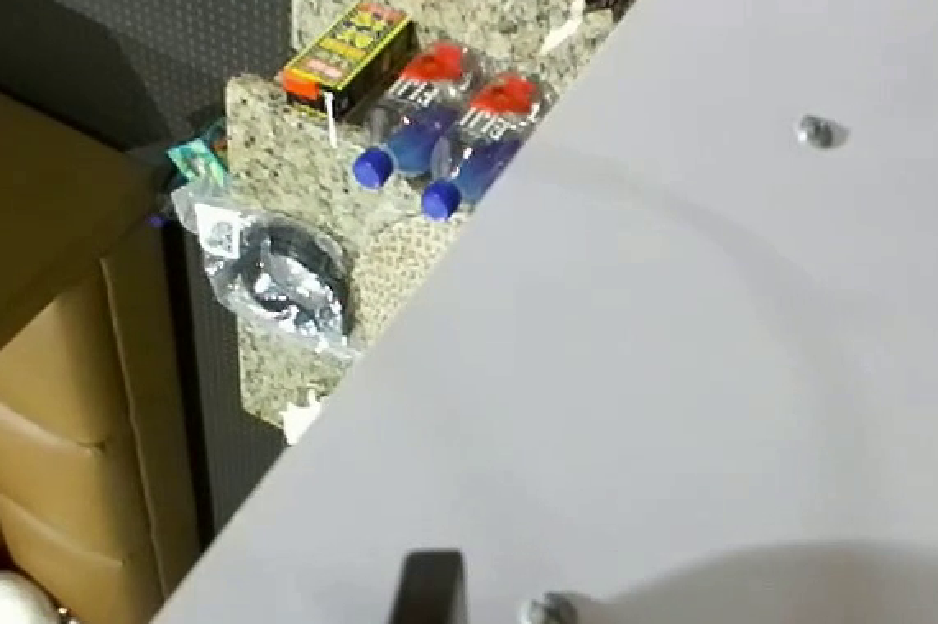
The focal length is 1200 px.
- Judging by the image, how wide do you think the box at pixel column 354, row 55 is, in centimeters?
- It measures about 6.7 centimeters.
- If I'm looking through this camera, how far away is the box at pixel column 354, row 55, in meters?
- 1.050 meters or so.
